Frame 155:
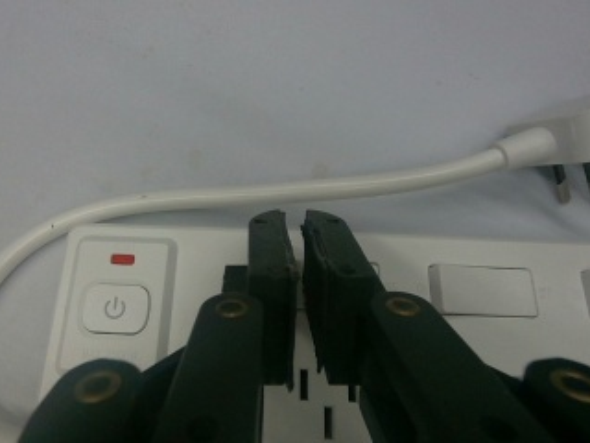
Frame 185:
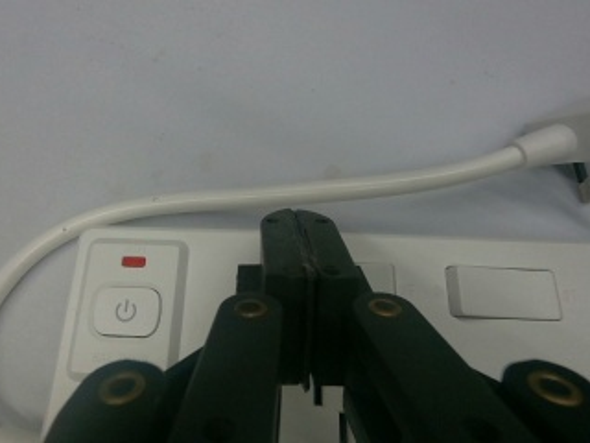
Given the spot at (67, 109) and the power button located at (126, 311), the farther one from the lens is the spot at (67, 109).
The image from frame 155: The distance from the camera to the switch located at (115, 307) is 10.6cm.
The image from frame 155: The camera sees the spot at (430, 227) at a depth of 15.0cm.
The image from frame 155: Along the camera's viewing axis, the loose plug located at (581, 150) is 13.2cm out.
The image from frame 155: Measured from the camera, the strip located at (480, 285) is 11.8cm away.
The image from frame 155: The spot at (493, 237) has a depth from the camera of 15.1cm.
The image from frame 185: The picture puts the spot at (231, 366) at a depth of 5.7cm.
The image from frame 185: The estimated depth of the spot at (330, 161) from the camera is 15.3cm.
